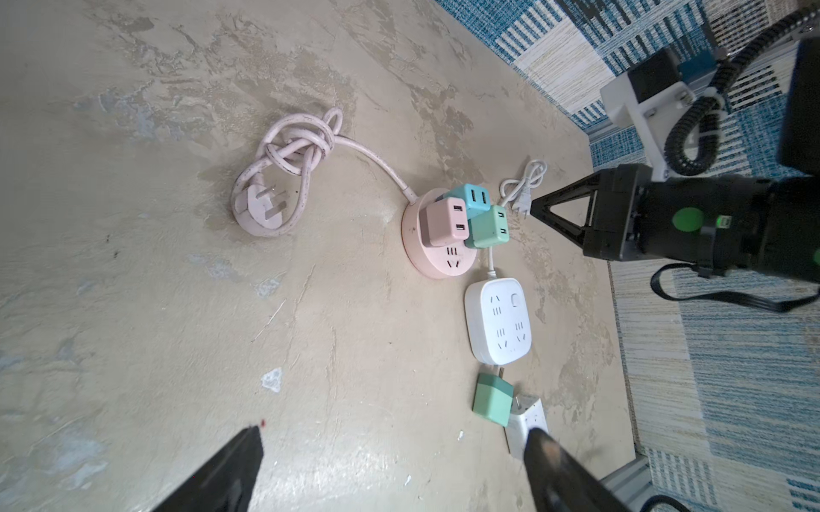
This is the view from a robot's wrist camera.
Query: From the wrist camera's view, on which side of the gripper, right or left, could another object sit while sharing the plug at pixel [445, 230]'s side?
Result: right
Query: If the gripper closed right now aiming at the white square power strip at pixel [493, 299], on which side of the white square power strip, from the camera's view, would the gripper close, right or left?
Result: left
